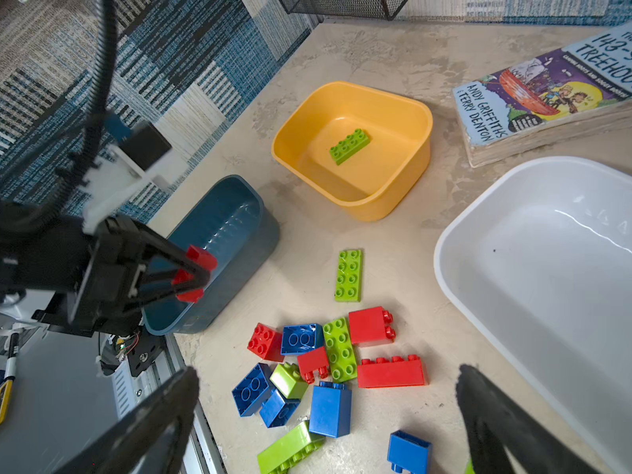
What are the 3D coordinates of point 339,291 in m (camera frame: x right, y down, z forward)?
(0.031, 0.067, 0.352)

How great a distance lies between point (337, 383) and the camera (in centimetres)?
28.6

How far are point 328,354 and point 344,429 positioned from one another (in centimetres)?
7.1

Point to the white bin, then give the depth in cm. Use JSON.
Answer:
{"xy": [568, 267], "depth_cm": 24.7}

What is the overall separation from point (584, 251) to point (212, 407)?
0.469 m

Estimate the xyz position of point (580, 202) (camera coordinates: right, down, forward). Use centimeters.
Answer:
(25.5, -3.1, 24.4)

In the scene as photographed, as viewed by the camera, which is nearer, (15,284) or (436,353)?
(15,284)

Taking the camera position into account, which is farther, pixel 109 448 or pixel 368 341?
pixel 368 341

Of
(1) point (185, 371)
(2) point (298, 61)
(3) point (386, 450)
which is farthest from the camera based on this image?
(2) point (298, 61)

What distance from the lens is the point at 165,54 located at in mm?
621

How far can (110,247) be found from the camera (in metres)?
0.202

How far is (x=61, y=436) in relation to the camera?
48.6 centimetres

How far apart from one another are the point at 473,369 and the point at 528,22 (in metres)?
0.570

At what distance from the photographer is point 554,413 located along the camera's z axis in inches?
8.58

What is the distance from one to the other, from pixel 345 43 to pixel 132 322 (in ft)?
2.323

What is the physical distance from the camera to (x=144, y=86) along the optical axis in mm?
626

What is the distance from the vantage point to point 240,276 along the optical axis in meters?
0.421

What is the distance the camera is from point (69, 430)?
0.484m
